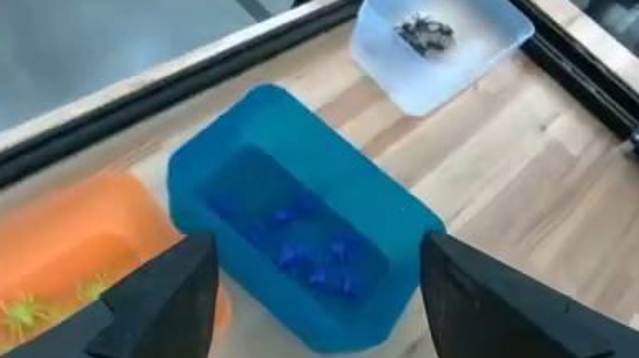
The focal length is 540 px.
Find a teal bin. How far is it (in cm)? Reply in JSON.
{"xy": [317, 226], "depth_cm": 44.3}
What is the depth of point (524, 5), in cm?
71.0
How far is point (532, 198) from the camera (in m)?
0.542
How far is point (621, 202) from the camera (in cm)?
58.1
